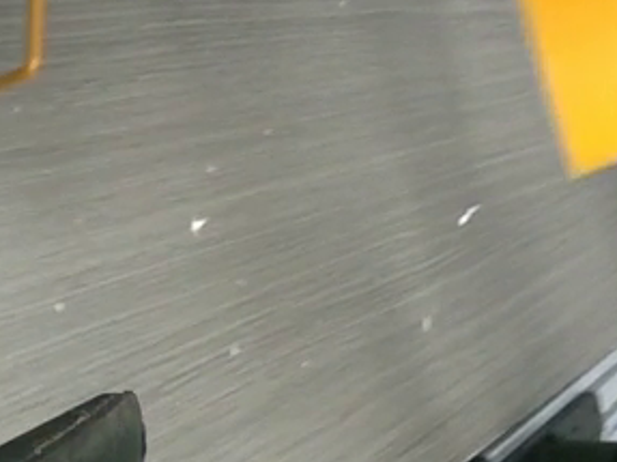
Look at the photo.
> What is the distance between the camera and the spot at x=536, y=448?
around 63.6 cm
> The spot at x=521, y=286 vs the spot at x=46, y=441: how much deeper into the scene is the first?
around 54.1 cm
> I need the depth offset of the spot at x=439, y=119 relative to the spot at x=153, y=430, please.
around 19.0 cm
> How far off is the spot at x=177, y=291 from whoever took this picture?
around 42.7 cm
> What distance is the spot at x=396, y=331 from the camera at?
around 54.4 cm
